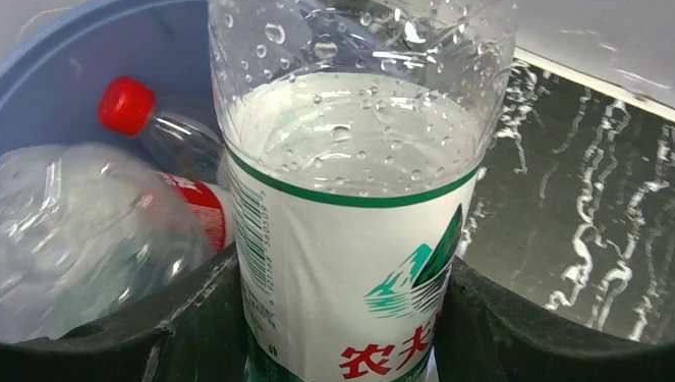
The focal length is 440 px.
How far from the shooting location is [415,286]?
3.77 inches

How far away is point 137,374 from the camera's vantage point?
64 millimetres

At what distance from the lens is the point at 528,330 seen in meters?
0.072

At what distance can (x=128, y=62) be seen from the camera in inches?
10.00

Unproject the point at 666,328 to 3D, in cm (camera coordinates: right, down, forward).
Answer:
(32.9, 13.8, 42.7)

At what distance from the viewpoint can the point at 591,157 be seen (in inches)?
18.22

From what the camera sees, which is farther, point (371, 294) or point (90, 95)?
point (90, 95)

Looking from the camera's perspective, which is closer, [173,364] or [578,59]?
[173,364]

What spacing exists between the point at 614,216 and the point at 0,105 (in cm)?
51.6

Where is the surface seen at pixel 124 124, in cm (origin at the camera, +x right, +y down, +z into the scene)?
(-12.8, -4.0, 26.8)

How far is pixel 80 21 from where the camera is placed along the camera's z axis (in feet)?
0.724

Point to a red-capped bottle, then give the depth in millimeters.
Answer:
(153, 143), 283 millimeters

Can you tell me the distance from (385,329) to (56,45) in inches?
8.77

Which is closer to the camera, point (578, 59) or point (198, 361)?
point (198, 361)

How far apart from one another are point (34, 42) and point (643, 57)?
51.8 centimetres

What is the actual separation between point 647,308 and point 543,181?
0.530 ft

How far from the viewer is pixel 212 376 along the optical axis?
97 millimetres

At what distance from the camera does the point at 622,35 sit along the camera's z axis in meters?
0.426

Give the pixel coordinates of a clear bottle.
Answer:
(36, 230)
